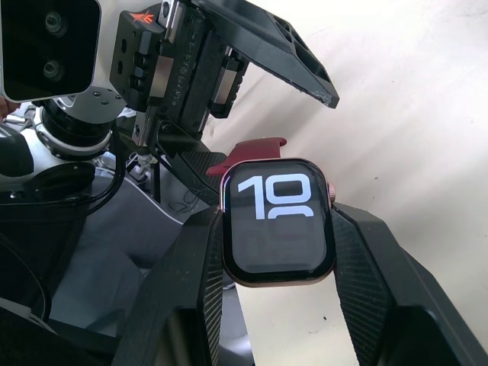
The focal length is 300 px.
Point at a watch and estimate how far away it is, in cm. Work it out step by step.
Pixel: (278, 221)
Edge pixels: (274, 158), (280, 286)
Span in the image = sqrt((280 - 274)^2 + (286 - 158)^2) = 128 px
True span: about 4.1 cm
Distance from the camera = focal length * true span / span in the image = 300 * 4.1 / 128 = 9.6 cm
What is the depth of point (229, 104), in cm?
16.6
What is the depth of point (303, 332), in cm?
17.0
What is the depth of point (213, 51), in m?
0.14
